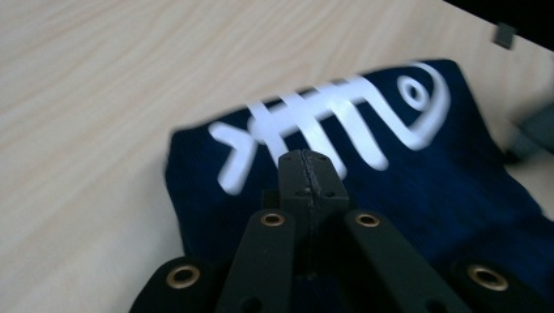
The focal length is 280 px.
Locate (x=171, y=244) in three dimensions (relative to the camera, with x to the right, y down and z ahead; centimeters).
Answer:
(-5.7, 4.8, 15.3)

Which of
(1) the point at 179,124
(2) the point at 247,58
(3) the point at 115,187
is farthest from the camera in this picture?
(2) the point at 247,58

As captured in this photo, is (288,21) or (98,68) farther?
(288,21)

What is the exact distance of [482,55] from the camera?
295mm

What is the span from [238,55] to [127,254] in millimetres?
168

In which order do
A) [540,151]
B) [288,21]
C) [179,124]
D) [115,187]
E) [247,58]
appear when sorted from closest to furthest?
[540,151] < [115,187] < [179,124] < [247,58] < [288,21]

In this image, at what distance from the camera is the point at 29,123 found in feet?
0.573

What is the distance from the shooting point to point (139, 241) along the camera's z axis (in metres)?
0.151

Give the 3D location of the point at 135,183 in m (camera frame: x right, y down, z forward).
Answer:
(-0.083, 0.016, 0.166)

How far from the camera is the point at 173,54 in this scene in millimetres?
223

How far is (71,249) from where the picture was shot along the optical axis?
144 mm

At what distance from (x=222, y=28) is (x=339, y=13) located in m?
0.124

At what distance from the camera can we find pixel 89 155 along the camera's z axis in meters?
0.170

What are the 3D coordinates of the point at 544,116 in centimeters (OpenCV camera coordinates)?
(12.3, -1.8, 13.0)

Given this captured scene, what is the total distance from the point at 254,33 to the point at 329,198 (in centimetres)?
21.3

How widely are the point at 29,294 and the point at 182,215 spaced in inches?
3.10

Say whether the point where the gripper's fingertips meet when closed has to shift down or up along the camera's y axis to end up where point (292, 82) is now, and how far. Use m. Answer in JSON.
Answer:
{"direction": "up", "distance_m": 0.067}

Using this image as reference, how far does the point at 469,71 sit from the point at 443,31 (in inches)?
2.34

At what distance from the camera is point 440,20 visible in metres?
0.317

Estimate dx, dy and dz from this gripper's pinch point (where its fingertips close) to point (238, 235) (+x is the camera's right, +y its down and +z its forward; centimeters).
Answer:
(-2.8, 3.0, 2.0)

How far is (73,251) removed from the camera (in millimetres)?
144

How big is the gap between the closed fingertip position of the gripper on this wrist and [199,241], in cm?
5.8

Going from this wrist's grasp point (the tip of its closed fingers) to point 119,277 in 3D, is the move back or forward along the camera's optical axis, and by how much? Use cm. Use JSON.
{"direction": "forward", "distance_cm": 2.8}

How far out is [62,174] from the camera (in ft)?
0.531

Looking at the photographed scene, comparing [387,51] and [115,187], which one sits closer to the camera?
[115,187]

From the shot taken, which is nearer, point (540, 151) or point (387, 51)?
point (540, 151)

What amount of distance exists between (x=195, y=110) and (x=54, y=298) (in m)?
0.129
